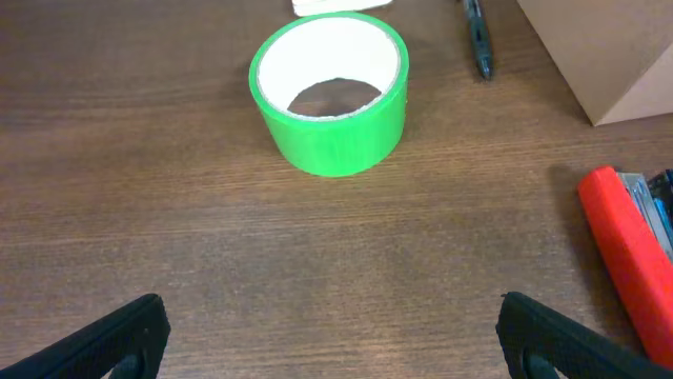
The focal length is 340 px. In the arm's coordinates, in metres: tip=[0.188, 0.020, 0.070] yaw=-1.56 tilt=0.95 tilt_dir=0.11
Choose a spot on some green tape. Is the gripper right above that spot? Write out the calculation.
Green tape: at (332, 146)
Where the gripper would land: (356, 337)
Offset right in the picture ~ -0.009 m
Offset up in the picture ~ 0.092 m
Picture right, in the arm's axes = (cos(yaw), sin(yaw)) = (cos(-1.56), sin(-1.56)) = (0.011, -1.000)
Picture up, in the arm's axes = (-sin(yaw), cos(yaw)) = (1.000, 0.011)
Move = offset right * picture right + offset up * picture up = -0.009 * (0.011, -1.000) + 0.092 * (1.000, 0.011) = (0.092, 0.010) m
Target = tip + move = (0.188, 0.020) + (0.092, 0.010) = (0.280, 0.030) m
Length of the move = sqrt(0.092**2 + 0.010**2) = 0.093 m
Lined up (within 0.02 m)? 0.093 >= 0.02, so no
